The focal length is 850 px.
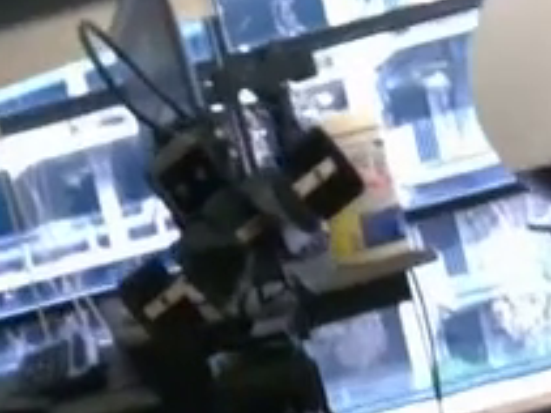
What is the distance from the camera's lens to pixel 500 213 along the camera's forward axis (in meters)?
3.52

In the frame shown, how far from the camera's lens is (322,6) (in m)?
3.77

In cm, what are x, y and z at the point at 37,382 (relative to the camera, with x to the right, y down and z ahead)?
(-35.6, 26.3, 122.7)

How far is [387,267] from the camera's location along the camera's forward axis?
1263mm

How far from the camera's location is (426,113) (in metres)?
3.74

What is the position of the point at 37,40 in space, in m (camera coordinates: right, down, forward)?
(-1.030, -0.706, 3.697)

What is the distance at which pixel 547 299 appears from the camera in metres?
3.49

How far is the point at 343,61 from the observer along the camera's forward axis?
3.76 m

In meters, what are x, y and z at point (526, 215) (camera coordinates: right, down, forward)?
(0.996, 0.048, 3.514)

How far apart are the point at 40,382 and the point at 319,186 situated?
2.471 feet

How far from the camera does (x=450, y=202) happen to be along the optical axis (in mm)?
3551

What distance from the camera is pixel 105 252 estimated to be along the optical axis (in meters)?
3.61

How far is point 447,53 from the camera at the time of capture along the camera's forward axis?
3756 mm

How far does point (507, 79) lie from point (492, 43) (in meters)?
0.03
